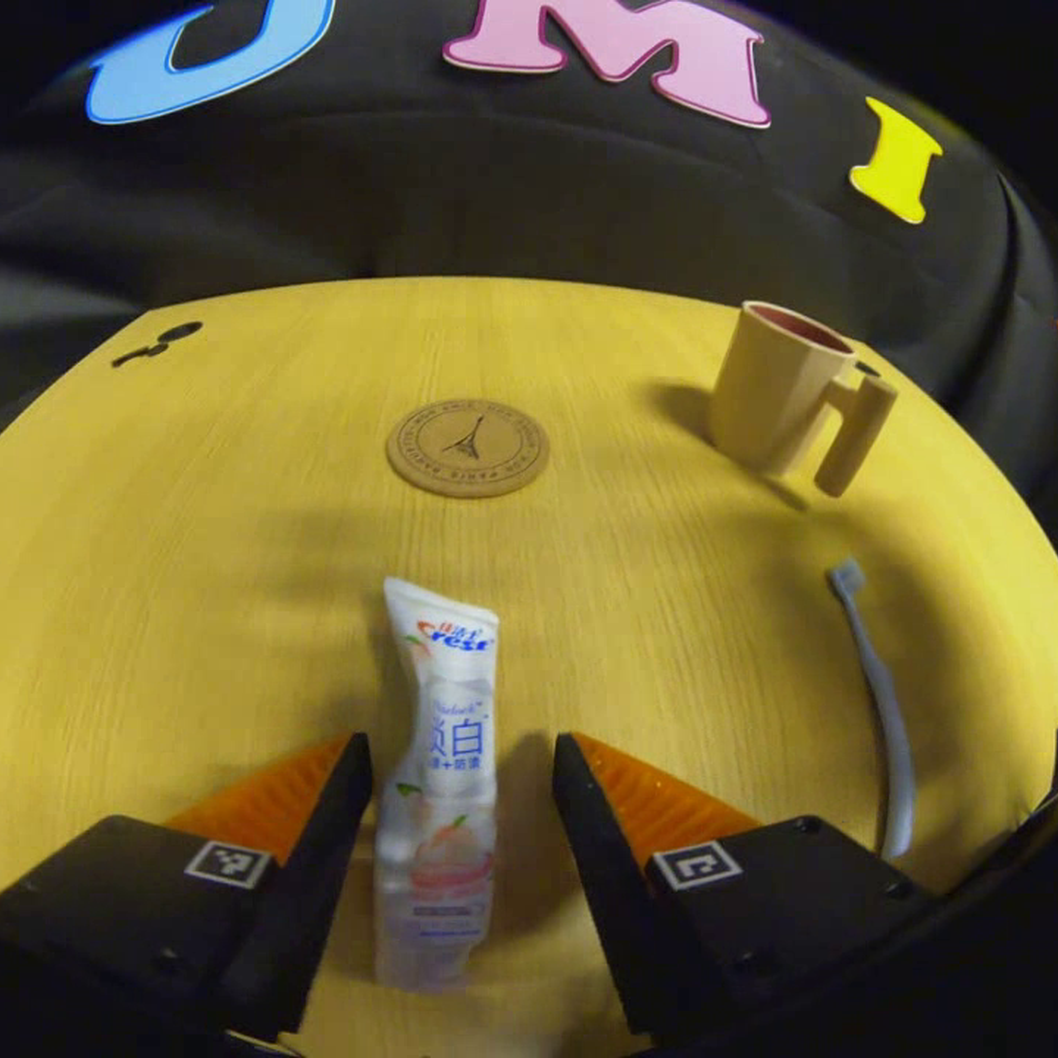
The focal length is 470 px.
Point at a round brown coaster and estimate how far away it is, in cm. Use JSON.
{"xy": [468, 447], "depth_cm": 25.6}
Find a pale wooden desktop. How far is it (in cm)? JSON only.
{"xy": [143, 588], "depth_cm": 18.6}
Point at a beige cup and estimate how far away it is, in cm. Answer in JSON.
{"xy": [782, 390], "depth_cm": 20.8}
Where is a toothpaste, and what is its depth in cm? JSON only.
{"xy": [440, 779], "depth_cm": 11.9}
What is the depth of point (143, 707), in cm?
14.7
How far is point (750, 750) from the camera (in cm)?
14.3
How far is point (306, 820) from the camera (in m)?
0.088
